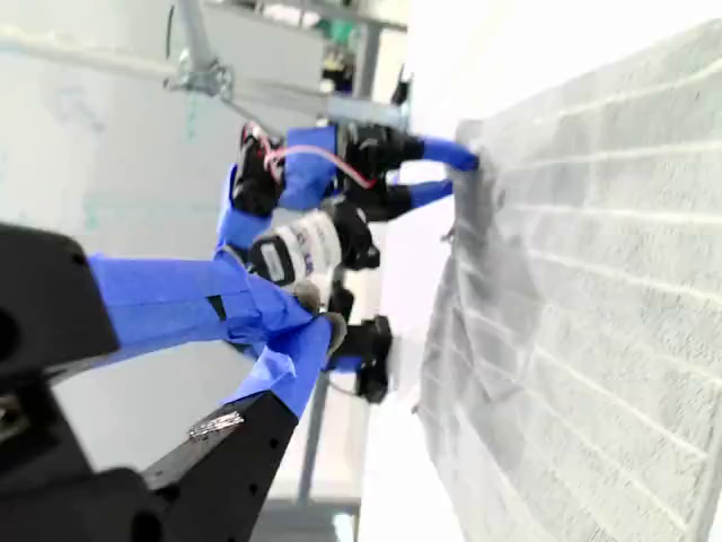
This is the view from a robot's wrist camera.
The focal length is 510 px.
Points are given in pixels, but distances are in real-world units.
What distance separates the point at column 704, row 99 from the point at column 556, row 147? No need to be exact. Answer in a sentence. -> The straight-line distance between the point at column 704, row 99 and the point at column 556, row 147 is 9cm.
what depth is the point at column 700, row 173 at
No need to be exact. Answer in a sentence. -> The camera is separated from the point at column 700, row 173 by 17cm.
Between the towel at column 587, row 282 and the point at column 704, row 99, what's closest to the camera? Answer in a sentence. -> Checking the towel at column 587, row 282 against the point at column 704, row 99, the one with less depth is the point at column 704, row 99.
how far away is the point at column 430, row 495 from the camera in this shot
No need to be exact. Answer in a sentence. -> Looking through the camera, the point at column 430, row 495 is about 37cm away.
Given the point at column 612, row 127 and the point at column 448, row 199, return the one closer to the camera. Answer in a sentence. -> In this photo, of the point at column 612, row 127 and the point at column 448, row 199, the one closer to the camera is the point at column 612, row 127.
